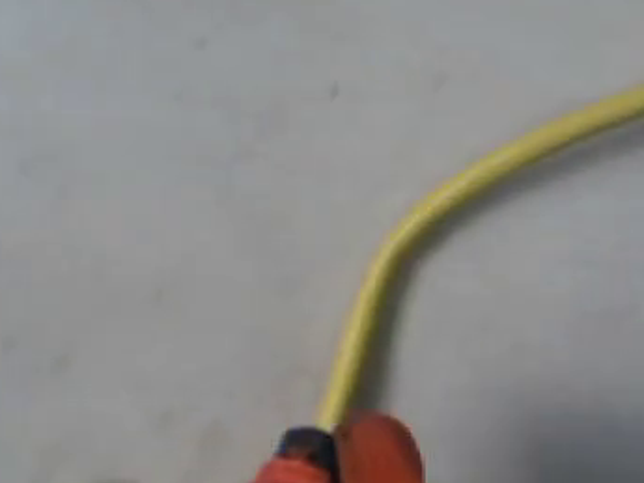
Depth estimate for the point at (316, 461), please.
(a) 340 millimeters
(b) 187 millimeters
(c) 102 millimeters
c
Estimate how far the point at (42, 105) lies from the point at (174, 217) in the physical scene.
30 millimeters.
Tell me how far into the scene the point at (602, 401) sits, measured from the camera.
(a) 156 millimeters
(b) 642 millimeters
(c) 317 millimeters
a
